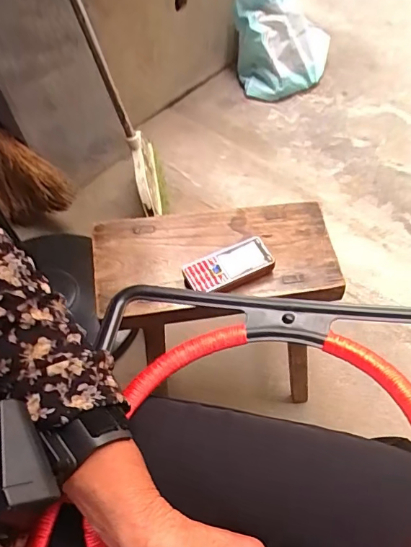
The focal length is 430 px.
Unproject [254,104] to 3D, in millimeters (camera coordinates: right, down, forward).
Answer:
(186, -495, 1675)

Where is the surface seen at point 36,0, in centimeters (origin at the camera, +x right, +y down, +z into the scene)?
(-28.1, -43.7, 102.9)

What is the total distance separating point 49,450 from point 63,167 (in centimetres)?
105.9

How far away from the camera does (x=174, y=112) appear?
5.169ft

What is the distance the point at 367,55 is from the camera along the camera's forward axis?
5.552ft

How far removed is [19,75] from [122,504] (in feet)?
3.197

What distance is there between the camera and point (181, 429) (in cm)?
33.1

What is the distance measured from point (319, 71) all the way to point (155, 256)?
1.240 meters

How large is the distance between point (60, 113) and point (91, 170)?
0.432 ft

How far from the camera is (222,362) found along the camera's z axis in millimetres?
960

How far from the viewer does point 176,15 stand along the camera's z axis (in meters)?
1.487

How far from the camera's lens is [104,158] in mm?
1291

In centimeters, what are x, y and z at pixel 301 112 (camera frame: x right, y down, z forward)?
(33.3, -46.8, 162.2)

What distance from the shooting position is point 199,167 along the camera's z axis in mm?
1379

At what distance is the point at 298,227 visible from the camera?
73.5 cm

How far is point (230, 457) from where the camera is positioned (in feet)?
1.019

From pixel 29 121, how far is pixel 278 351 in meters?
0.691
